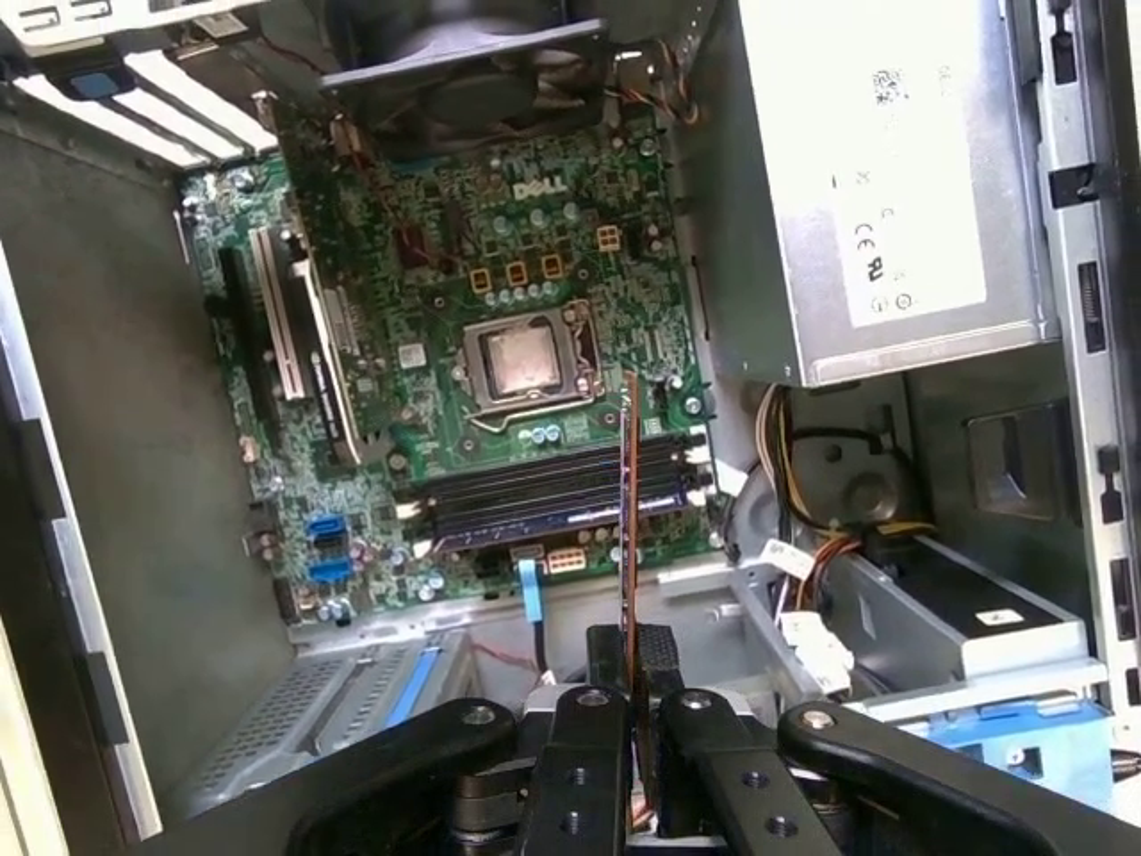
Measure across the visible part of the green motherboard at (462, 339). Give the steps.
True size ≈ 24.3 cm
Edges: (227, 381), (687, 299)
Size in pixels = √((687 − 227)² + (381 − 299)²) = 467 px
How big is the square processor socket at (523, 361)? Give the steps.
True size ≈ 6.7 cm
Edges: (467, 371), (597, 348)
Size in pixels = √((597 − 467)² + (371 − 348)²) = 132 px
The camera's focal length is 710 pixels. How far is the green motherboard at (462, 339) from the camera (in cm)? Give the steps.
Distance from the camera = focal length × true size / size in pixels = 710 × 24.3 / 467 = 36.9 cm
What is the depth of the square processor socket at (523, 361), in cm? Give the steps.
Distance from the camera = focal length × true size / size in pixels = 710 × 6.7 / 132 = 36.0 cm
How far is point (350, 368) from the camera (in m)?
0.305
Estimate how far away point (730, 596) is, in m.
0.388
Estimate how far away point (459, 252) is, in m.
0.358
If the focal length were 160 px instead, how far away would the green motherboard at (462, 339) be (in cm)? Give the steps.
Distance from the camera = focal length × true size / size in pixels = 160 × 24.3 / 467 = 8.3 cm
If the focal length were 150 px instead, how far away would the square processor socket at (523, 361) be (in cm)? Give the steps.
Distance from the camera = focal length × true size / size in pixels = 150 × 6.7 / 132 = 7.6 cm
